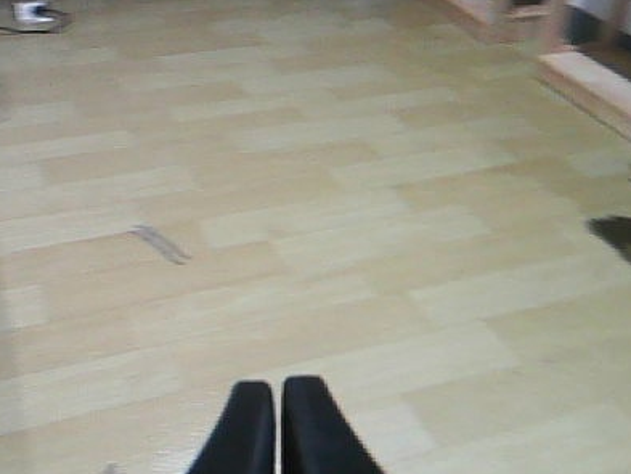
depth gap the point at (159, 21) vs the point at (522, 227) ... 0.83 metres
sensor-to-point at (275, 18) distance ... 2.60 metres
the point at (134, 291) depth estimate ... 1.42 metres
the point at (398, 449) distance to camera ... 1.17 metres
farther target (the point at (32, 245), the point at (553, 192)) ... the point at (553, 192)
